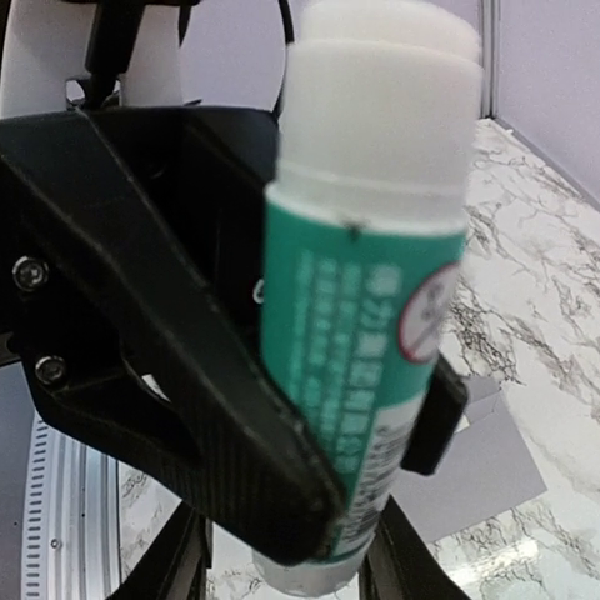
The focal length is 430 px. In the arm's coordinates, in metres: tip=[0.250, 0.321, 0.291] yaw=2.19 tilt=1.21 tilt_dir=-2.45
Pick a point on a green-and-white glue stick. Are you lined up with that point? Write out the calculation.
Green-and-white glue stick: pixel (369, 219)
Going straight down, the gripper lands at: (273, 516)
Offset right in the picture ≈ 0.023 m
Offset up in the picture ≈ 0.000 m
Picture right, in the arm's axes = (cos(yaw), sin(yaw)) = (cos(2.19), sin(2.19)) = (-0.580, 0.814)
Picture up, in the arm's axes = (-sin(yaw), cos(yaw)) = (-0.814, -0.580)
Move = offset right × picture right + offset up × picture up = 0.023 × (-0.580, 0.814) + 0.000 × (-0.814, -0.580) = (-0.013, 0.019) m
New position = tip + move = (0.250, 0.321) + (-0.013, 0.019) = (0.237, 0.340) m
Length of the move = √((-0.013)² + 0.019²) = 0.023 m
Lined up (within 0.02 m)? 0.023 ≥ 0.02, so no
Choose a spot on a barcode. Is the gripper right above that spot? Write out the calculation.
Barcode: pixel (388, 446)
Going straight down, the gripper lands at: (273, 516)
Offset right in the picture ≈ 0.023 m
Offset up in the picture ≈ -0.009 m (as if seen from straight overhead; perspective puts the point's pixel above the landing spot)
Picture right, in the arm's axes = (cos(yaw), sin(yaw)) = (cos(2.19), sin(2.19)) = (-0.580, 0.814)
Picture up, in the arm's axes = (-sin(yaw), cos(yaw)) = (-0.814, -0.580)
Move = offset right × picture right + offset up × picture up = 0.023 × (-0.580, 0.814) + (-0.009) × (-0.814, -0.580) = (-0.006, 0.024) m
New position = tip + move = (0.250, 0.321) + (-0.006, 0.024) = (0.244, 0.345) m
Length of the move = √((-0.006)² + 0.024²) = 0.025 m
Lined up (within 0.02 m)? 0.025 ≥ 0.02, so no
